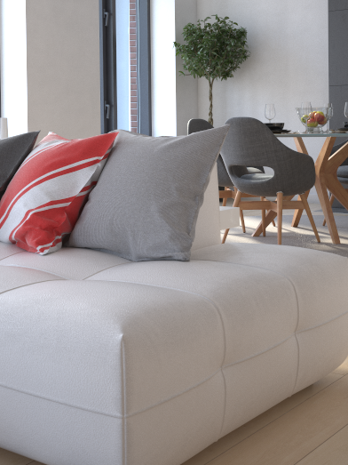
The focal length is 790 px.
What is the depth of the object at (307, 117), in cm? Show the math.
Endpoints: (302, 103), (315, 127)
Actual size ≈ 19.4 cm
Apparent size = √((315 - 302)² + (127 - 103)²) = 27 px
Distance from the camera = focal length × actual size / apparent size = 790 × 19.4 / 27 = 567.6 cm
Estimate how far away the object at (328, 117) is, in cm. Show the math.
Endpoints: (329, 102), (327, 132)
Actual size ≈ 22.6 cm
Apparent size = √((329 - 327)² + (132 - 102)²) = 30 px
Distance from the camera = focal length × actual size / apparent size = 790 × 22.6 / 30 = 595.1 cm
